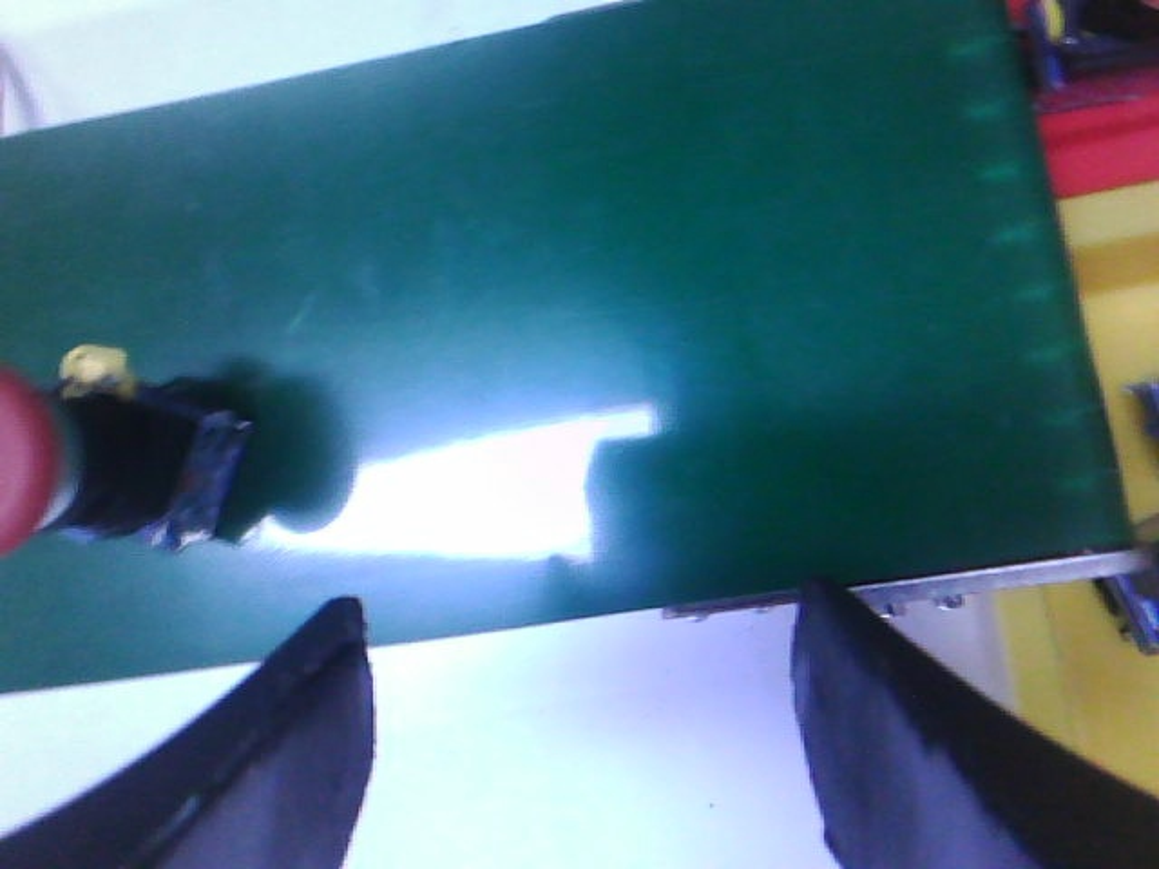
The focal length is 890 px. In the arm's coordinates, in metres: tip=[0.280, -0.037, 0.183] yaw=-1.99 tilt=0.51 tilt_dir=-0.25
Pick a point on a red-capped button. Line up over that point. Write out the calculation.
Red-capped button: at (29, 442)
Spot straight below the gripper: (632, 604)
Offset right in the image ~ -0.102 m
Offset up in the image ~ 0.035 m
Image right, in the arm's axes = (cos(yaw), sin(yaw)) = (cos(-1.99), sin(-1.99)) = (-0.407, -0.913)
Image up, in the arm's axes = (-sin(yaw), cos(yaw)) = (0.913, -0.407)
Move = offset right * image right + offset up * image up = -0.102 * (-0.407, -0.913) + 0.035 * (0.913, -0.407) = (0.073, 0.079) m
New position = tip + move = (0.280, -0.037) + (0.073, 0.079) = (0.353, 0.042) m
Length of the move = sqrt(0.073**2 + 0.079**2) = 0.108 m
Lined up to begin with (within 0.02 m)? 0.108 >= 0.02, so no
